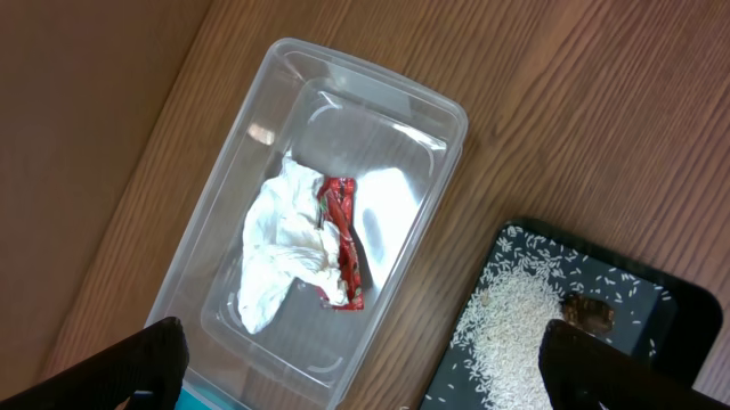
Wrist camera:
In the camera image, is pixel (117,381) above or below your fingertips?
In the camera image, pixel (117,381) is below the fingertips.
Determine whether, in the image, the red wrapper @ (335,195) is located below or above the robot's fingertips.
The red wrapper @ (335,195) appears above the robot's fingertips in the image.
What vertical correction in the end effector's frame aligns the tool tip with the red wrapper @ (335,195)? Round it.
In the gripper frame, the vertical correction needed to align with the red wrapper @ (335,195) is 8 centimeters down.
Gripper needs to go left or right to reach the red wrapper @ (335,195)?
The red wrapper @ (335,195) is positioned to the gripper's left.
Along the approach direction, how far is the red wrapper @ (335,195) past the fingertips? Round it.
The approach-axis offset between the TCP and the red wrapper @ (335,195) is 29 centimeters.
